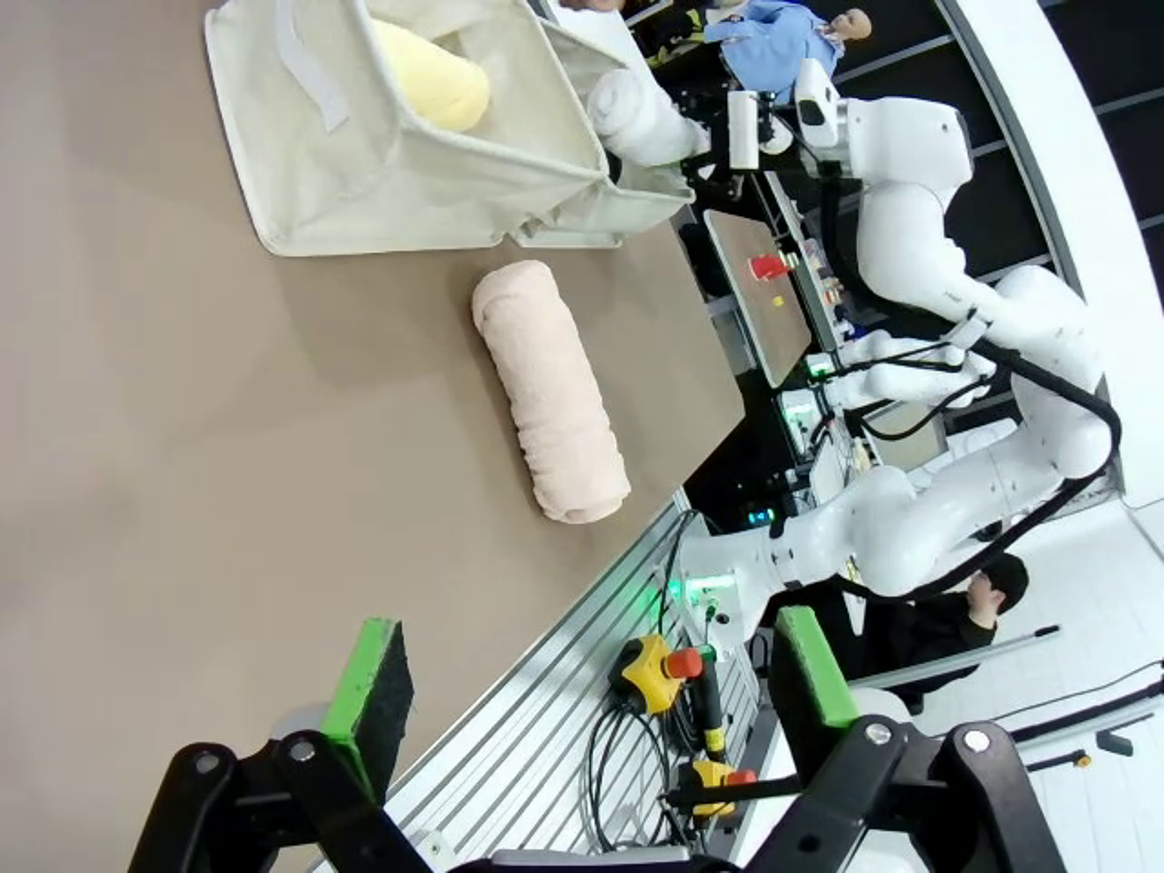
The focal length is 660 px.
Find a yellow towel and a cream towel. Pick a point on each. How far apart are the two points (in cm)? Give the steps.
Yellow towel: pixel (446, 86), depth ≈ 47.8 cm
Cream towel: pixel (522, 319), depth ≈ 50.6 cm
Difference in the image plane ≈ 20.6 cm
Depth difference = 50.6 − 47.8 = 2.8 cm
Straight-line distance = √(difference in the image plane² + depth difference²) = √(20.6² + 2.8²) = 20.8 cm
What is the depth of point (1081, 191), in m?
3.018
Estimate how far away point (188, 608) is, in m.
0.270
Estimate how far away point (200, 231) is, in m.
0.330
